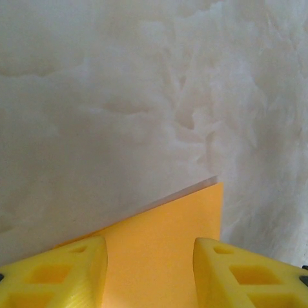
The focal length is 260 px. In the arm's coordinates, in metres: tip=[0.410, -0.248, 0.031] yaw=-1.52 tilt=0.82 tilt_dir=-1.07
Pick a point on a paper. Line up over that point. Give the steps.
Paper: pixel (164, 239)
Where the gripper would land: (125, 237)
Error right in the picture ≈ 0.024 m
Error up in the picture ≈ -0.008 m
Picture right, in the arm's axes = (cos(yaw), sin(yaw)) = (cos(-1.52), sin(-1.52)) = (0.051, -0.999)
Picture up, in the arm's axes = (-sin(yaw), cos(yaw)) = (0.999, 0.051)
Move = error right × picture right + error up × picture up = 0.024 × (0.051, -0.999) + (-0.008) × (0.999, 0.051) = (-0.007, -0.024) m
Goal = tip + move = (0.410, -0.248) + (-0.007, -0.024) = (0.403, -0.272) m
Distance to move = √((-0.007)² + (-0.024)²) = 0.025 m
Already lined up (within 0.02 m)? 0.025 ≥ 0.02, so no
